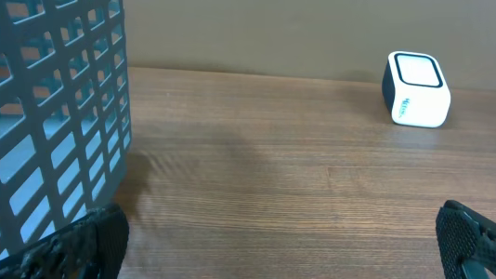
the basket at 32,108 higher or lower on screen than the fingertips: higher
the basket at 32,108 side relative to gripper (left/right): left
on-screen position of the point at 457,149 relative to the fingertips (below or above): above
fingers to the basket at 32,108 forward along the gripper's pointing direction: 7.4 cm
